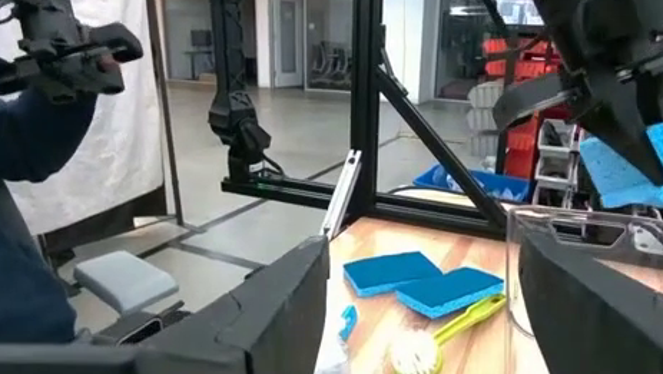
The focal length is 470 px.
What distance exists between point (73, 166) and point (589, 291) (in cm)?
246.8

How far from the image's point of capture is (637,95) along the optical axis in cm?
31.0

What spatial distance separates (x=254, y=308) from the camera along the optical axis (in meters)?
0.070

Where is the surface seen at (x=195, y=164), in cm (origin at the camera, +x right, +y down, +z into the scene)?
(-112.4, -19.6, 397.7)

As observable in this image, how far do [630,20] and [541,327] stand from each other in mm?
285

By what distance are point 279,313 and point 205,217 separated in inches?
117.28

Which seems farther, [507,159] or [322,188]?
[507,159]

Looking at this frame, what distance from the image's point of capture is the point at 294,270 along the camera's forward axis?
8.5 centimetres

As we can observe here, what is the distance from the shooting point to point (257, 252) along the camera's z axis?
2.473 m

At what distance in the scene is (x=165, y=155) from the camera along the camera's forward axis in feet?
9.983

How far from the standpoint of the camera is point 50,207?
2.181m

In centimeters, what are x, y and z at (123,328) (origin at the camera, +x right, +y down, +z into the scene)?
(-16.1, 11.1, 37.9)

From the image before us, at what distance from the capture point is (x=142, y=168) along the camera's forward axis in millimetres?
2541

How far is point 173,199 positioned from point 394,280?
2.538m

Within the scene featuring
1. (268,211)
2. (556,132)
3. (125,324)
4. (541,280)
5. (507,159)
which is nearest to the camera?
(541,280)

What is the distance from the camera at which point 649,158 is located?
0.989ft

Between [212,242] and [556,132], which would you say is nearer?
[556,132]
